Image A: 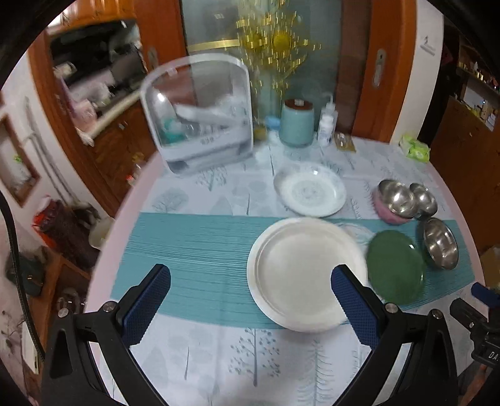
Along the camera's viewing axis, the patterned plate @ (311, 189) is 459 millimetres out.
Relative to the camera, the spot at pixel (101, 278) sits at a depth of 327 millimetres.
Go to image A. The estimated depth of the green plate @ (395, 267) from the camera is 317 millimetres.
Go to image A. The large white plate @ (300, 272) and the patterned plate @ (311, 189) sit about 216 millimetres from each other.
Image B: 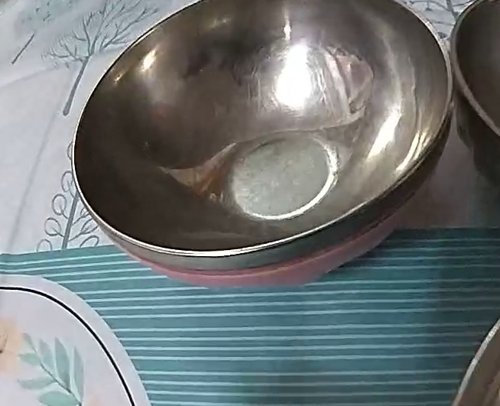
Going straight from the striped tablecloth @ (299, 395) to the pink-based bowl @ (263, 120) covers 98 millimetres.
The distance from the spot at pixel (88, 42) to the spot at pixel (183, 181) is 196 millimetres.
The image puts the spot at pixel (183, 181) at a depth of 166 millimetres.
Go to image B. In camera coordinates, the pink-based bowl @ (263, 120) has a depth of 172 millimetres.
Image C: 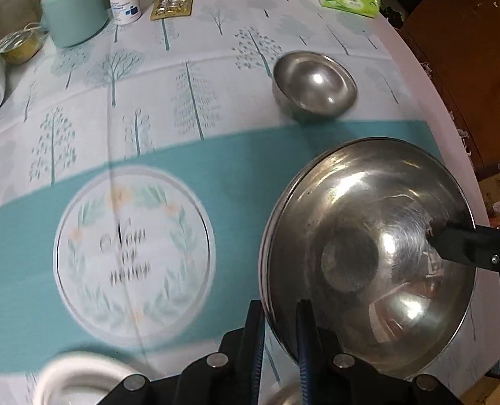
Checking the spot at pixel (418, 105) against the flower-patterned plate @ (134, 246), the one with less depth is the flower-patterned plate @ (134, 246).
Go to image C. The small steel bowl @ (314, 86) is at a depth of 329 millimetres.
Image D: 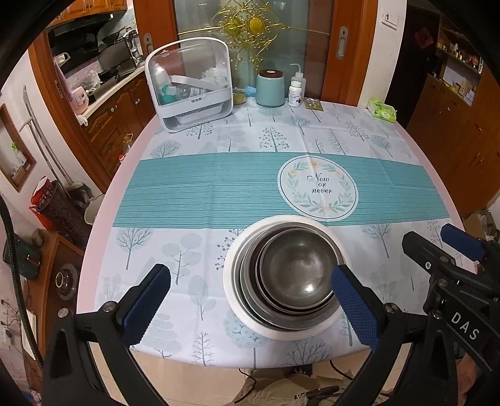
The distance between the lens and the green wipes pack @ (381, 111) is 631 millimetres.
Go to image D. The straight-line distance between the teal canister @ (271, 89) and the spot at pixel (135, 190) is 554 millimetres.
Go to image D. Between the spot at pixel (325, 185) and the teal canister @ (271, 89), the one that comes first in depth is the spot at pixel (325, 185).
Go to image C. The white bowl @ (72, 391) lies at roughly 213 millimetres from the camera.
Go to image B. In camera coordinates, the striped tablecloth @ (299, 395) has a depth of 148 millimetres.
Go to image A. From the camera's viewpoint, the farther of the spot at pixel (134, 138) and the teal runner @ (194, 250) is the spot at pixel (134, 138).
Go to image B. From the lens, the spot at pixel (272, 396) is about 151 millimetres away.
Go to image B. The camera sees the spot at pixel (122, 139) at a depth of 160 millimetres.
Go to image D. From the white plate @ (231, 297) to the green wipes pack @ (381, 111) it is 934 millimetres.
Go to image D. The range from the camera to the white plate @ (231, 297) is 282 millimetres.
